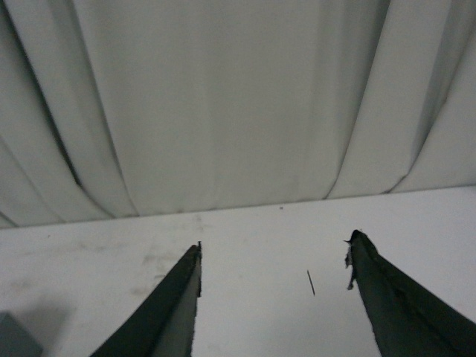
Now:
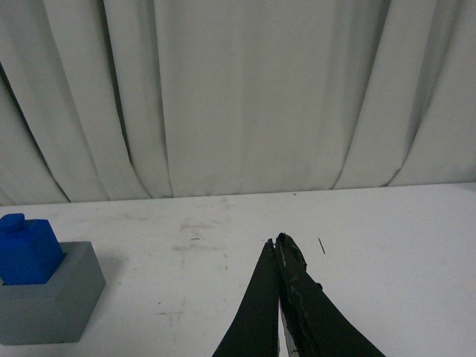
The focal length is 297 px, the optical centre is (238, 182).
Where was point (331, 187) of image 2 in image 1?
[324, 197]
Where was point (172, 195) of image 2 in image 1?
[137, 213]
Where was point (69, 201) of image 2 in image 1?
[16, 225]
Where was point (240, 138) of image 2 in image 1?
[210, 150]
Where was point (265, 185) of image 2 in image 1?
[246, 199]
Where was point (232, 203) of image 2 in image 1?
[207, 222]
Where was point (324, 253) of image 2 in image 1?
[314, 296]
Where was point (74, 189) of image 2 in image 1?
[16, 214]
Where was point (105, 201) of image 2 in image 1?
[59, 224]
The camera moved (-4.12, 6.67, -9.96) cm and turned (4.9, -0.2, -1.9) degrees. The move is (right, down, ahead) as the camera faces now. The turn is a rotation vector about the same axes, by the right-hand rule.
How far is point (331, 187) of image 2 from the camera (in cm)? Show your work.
Match in image 1: (324, 197)
Lens distortion: small
With the camera's turn undone = (324, 197) rotated by (-4.9, 0.2, 1.9) degrees = (325, 226)
Shift in y = 226 - 187 = 39 px
Pixels from centre = 226 - 182 = 44 px
Depth = (focal length × move down - pixels from centre × move ahead) / shift = (297 × 6.67 - 44 × (-9.96)) / 39 = (1980.99 - (-438.24)) / 39 = 2419.23 / 39 = 62.0 cm
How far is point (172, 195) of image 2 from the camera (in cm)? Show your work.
Match in image 1: (137, 213)
Lens distortion: small
With the camera's turn undone = (137, 213) rotated by (-4.9, 0.2, 1.9) degrees = (136, 236)
Shift in y = 236 - 195 = 41 px
Pixels from centre = 236 - 182 = 54 px
Depth = (focal length × move down - pixels from centre × move ahead) / shift = (297 × 6.67 - 54 × (-9.96)) / 41 = (1980.99 - (-537.84)) / 41 = 2518.83 / 41 = 61.4 cm
